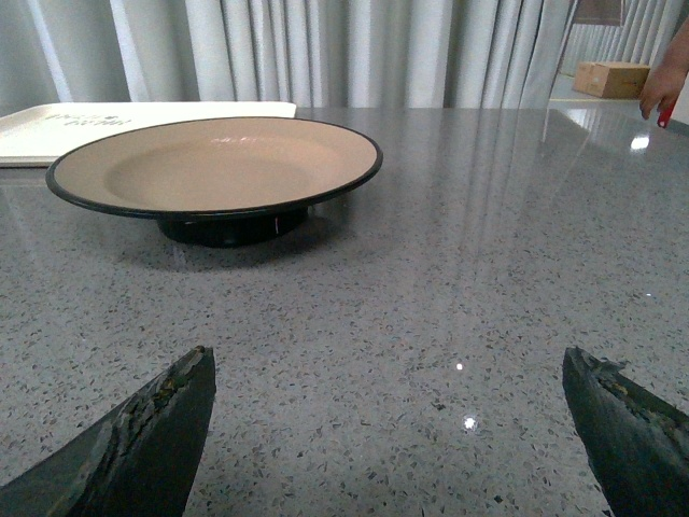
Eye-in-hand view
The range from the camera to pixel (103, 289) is 10 inches.
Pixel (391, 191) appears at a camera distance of 15 inches.
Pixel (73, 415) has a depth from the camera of 7 inches.
